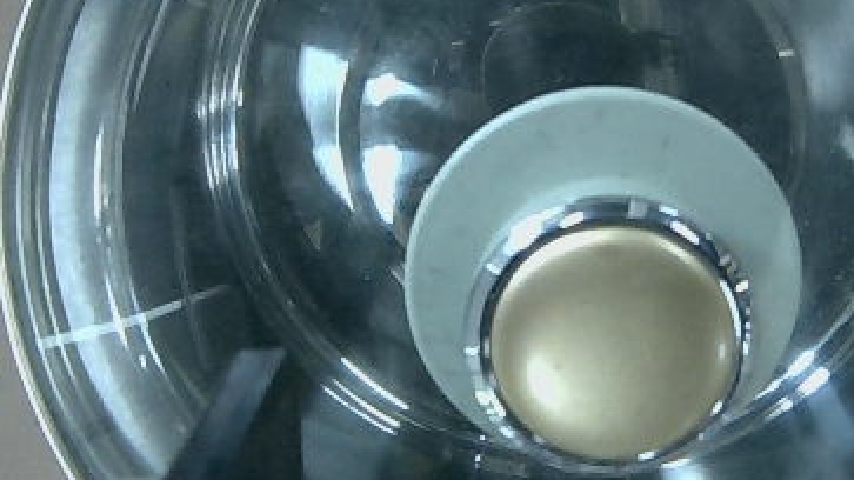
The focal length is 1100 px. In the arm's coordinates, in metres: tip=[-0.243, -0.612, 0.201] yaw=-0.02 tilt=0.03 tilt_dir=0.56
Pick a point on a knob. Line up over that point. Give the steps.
Knob: at (617, 337)
Where the gripper would land: (624, 373)
Offset right in the image ≈ -0.001 m
Offset up in the image ≈ 0.006 m
Image right, in the arm's axes = (cos(yaw), sin(yaw)) = (cos(-0.02), sin(-0.02)) = (1.000, -0.020)
Image up, in the arm's axes = (-sin(yaw), cos(yaw)) = (0.020, 1.000)
Move = offset right × image right + offset up × image up = -0.001 × (1.000, -0.020) + 0.006 × (0.020, 1.000) = (-0.001, 0.006) m
Goal = tip + move = (-0.243, -0.612) + (-0.001, 0.006) = (-0.244, -0.606) m
Length of the move = √((-0.001)² + 0.006²) = 0.006 m
Lined up before moving (within 0.02 m)? 0.006 < 0.02, so yes
